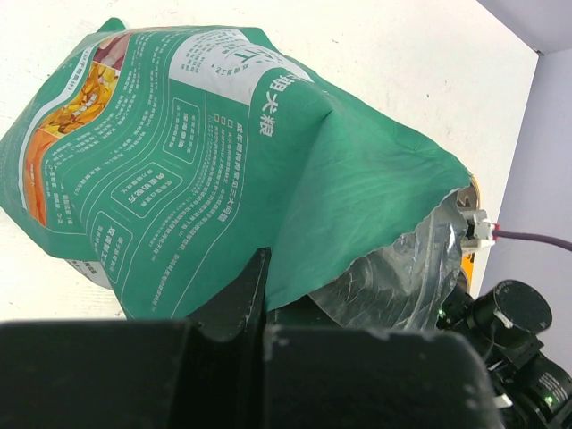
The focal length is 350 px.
the point at (536, 105) depth value - 31.0 inches.
measured distance the point at (252, 240) to the point at (293, 226) - 1.2 inches.
the point at (252, 240) or the point at (520, 186) nearer camera - The point at (252, 240).
